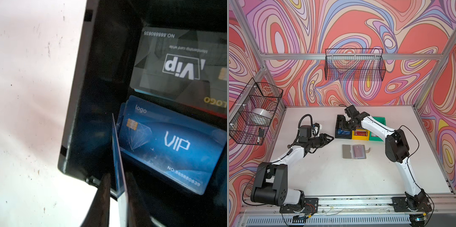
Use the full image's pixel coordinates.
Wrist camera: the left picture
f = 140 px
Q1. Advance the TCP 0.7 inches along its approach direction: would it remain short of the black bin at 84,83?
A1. Yes.

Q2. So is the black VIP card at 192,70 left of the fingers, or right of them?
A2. right

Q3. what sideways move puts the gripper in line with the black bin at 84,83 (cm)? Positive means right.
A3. -2.1

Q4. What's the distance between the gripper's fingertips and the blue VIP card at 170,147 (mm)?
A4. 59

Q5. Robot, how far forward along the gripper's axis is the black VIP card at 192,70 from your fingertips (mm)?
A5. 50

